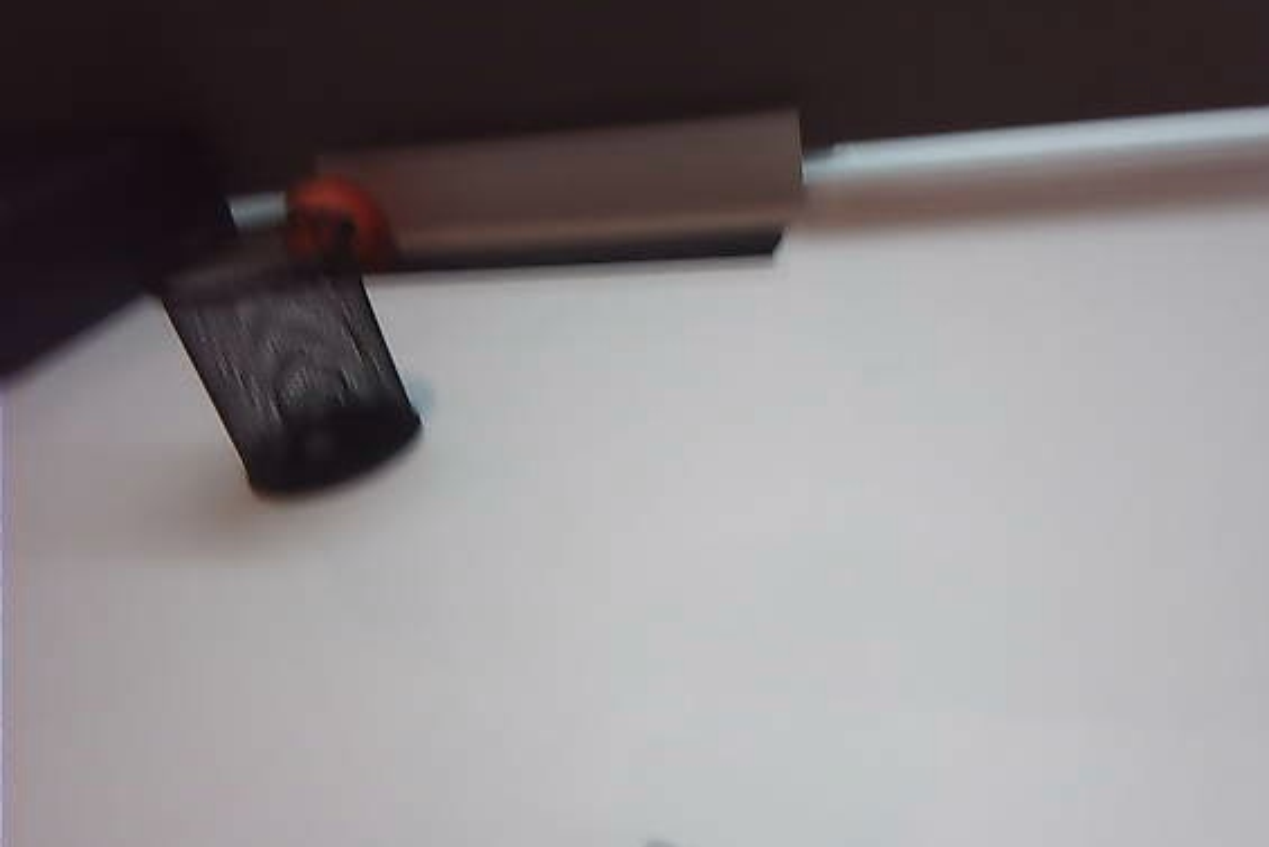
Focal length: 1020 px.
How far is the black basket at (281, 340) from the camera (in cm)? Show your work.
Actual size ≈ 7.6 cm
Edge pixels: (214, 402), (375, 323)
Size in the image = √((375 − 214)² + (402 − 323)²) = 179 px
Distance from the camera = focal length × actual size ÷ size in the image = 1020 × 7.6 ÷ 179 = 43.3 cm
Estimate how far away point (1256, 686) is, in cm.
28.3
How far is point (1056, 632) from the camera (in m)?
0.312
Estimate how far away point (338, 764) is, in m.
0.316
